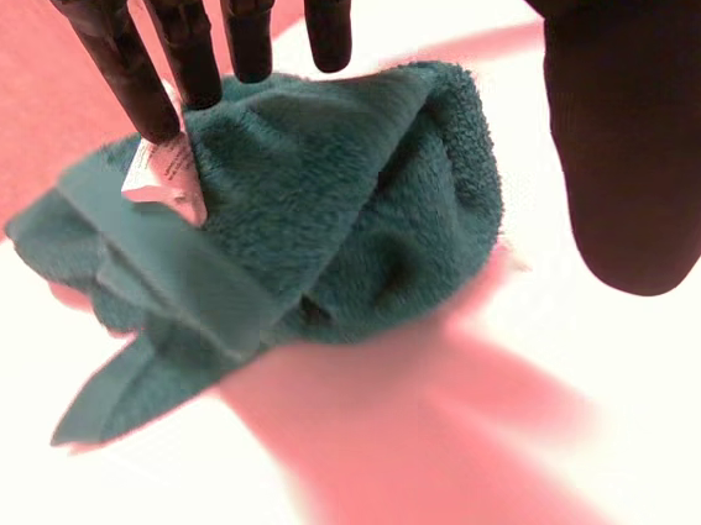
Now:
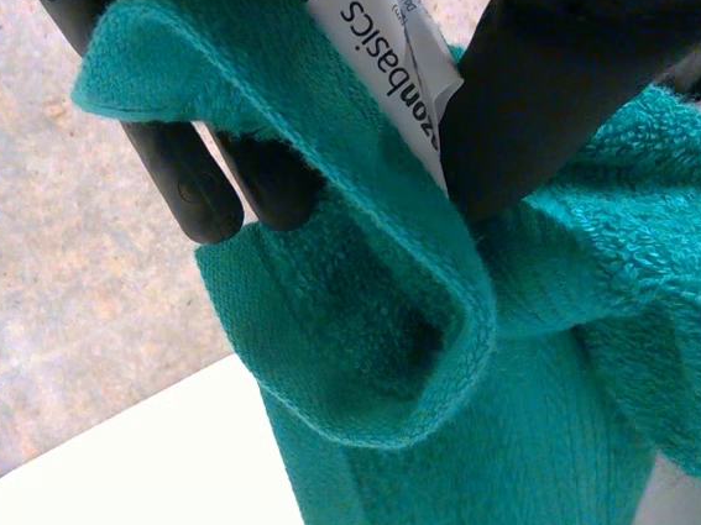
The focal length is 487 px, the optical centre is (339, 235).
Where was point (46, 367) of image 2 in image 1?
out of view
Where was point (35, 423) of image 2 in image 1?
out of view
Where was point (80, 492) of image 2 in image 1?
out of view
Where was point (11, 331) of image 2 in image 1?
out of view
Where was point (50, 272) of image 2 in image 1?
out of view
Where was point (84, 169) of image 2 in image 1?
out of view
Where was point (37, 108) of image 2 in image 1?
out of view
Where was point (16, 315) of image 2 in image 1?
out of view
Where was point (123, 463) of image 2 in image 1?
out of view
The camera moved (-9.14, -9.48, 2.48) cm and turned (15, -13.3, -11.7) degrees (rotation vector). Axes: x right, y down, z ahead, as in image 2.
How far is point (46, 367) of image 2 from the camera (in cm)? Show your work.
Same point in image 1: out of view, so can't triangulate
Depth: about 64.9 cm
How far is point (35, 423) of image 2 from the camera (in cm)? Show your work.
Same point in image 1: out of view, so can't triangulate
Depth: about 65.1 cm
